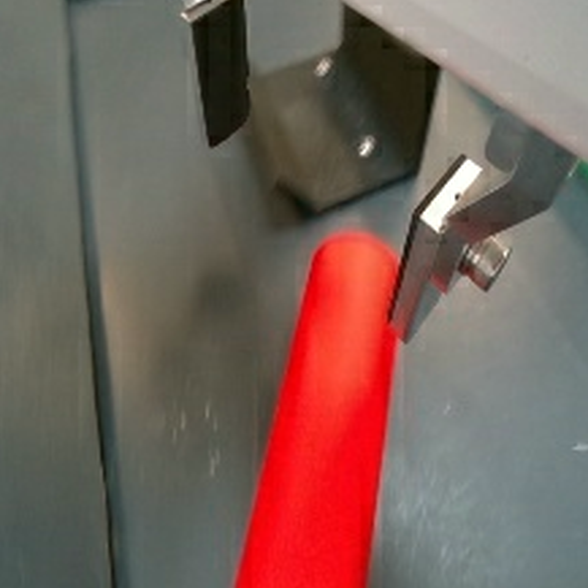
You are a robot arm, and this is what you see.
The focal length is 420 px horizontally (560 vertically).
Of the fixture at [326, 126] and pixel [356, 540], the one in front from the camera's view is pixel [356, 540].
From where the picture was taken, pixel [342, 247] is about 208 mm away.
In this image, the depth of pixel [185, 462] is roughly 214 mm.
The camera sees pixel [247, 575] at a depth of 154 mm.
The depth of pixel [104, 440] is 220 mm.
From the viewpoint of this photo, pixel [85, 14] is 399 mm away.
